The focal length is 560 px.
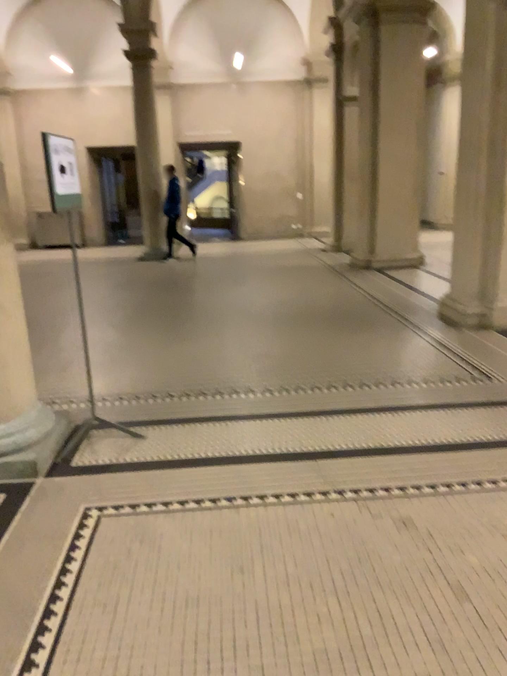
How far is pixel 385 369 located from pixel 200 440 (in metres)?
1.91

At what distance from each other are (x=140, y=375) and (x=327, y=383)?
1572 millimetres

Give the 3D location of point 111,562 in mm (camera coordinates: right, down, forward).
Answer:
(-604, 990, 2412)

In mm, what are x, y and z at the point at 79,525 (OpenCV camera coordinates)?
(-825, 929, 2691)

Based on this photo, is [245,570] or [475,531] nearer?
[245,570]

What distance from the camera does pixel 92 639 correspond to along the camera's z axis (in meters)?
2.00

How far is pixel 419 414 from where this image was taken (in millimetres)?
3846

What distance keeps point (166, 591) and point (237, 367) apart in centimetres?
281

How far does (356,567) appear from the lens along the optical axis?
2322mm

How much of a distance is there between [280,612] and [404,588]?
1.64ft

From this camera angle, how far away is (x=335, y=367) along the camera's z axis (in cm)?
488

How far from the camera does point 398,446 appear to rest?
3393mm

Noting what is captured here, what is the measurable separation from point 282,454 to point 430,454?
2.83 ft

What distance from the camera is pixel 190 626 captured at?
2043 millimetres

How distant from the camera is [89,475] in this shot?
3.14 meters

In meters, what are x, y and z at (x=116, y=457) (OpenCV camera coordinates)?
(-0.81, 0.75, 3.35)

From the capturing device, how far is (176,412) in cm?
405

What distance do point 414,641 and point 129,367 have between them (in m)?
3.51

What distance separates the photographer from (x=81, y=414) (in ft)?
13.1
